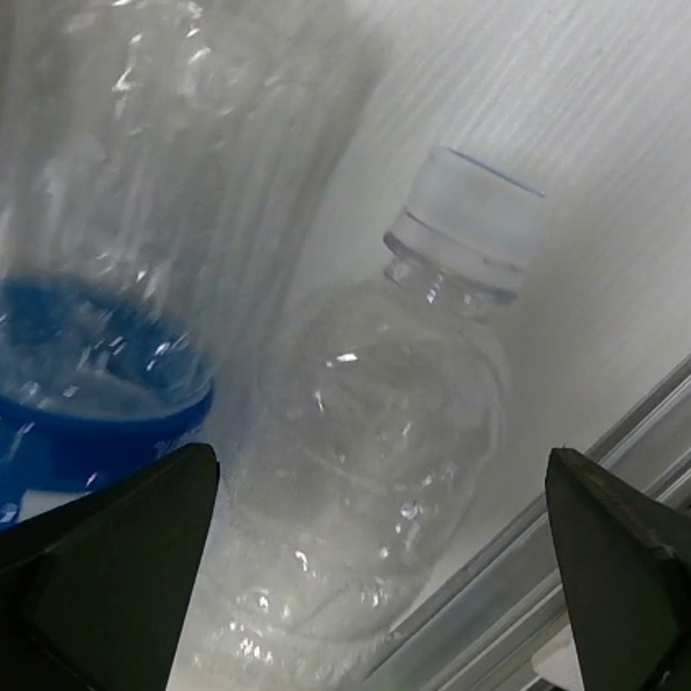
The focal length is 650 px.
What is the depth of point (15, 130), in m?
0.155
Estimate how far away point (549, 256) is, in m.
0.176
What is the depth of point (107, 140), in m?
0.156
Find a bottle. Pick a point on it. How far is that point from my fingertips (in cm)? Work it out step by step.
Where the fingertips would meet: pixel (378, 461), depth ≈ 14.9 cm
Bottle: pixel (378, 424), depth ≈ 19.8 cm
Ahead = object depth - fingertip depth = 19.8 - 14.9 = 4.9 cm
Right of the fingertips ≈ -0.2 cm
Down from the fingertips ≈ -0.6 cm
Distance = √(ahead² + right² + down²) = √(4.9² + (-0.2)² + (-0.6)²) = 4.9 cm
